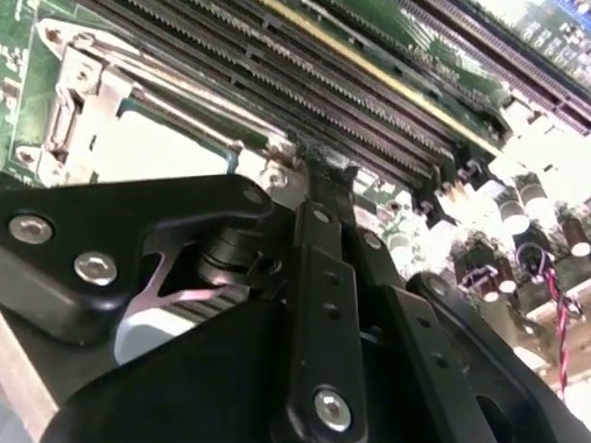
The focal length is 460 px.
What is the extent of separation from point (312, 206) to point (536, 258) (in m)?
0.091

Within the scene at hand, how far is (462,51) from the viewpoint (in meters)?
0.129

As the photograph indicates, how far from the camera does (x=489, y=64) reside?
122mm

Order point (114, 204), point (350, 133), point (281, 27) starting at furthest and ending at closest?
point (350, 133), point (281, 27), point (114, 204)

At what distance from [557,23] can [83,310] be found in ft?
0.430

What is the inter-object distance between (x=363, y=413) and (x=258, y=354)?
0.019 metres

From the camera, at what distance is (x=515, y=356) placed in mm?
103

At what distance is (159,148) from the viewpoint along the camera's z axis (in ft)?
0.504

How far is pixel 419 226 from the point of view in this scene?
0.579ft

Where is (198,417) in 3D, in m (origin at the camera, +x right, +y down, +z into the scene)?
(-0.013, 0.026, 0.061)

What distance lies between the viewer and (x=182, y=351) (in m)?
0.069

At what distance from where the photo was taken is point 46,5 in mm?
132

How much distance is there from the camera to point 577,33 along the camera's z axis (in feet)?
0.403

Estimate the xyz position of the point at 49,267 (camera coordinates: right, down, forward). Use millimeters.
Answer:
(-37, 7, 67)

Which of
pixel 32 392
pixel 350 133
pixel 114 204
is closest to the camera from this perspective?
pixel 32 392

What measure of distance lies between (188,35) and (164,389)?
104mm

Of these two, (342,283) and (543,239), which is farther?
(543,239)

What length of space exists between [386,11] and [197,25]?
0.171ft

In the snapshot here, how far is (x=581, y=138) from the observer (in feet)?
0.472

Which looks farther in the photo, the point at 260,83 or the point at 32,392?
the point at 260,83

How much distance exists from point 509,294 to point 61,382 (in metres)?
0.176

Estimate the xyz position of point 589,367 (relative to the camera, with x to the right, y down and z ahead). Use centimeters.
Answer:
(10.5, 5.2, 16.8)

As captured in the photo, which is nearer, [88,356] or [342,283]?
[88,356]
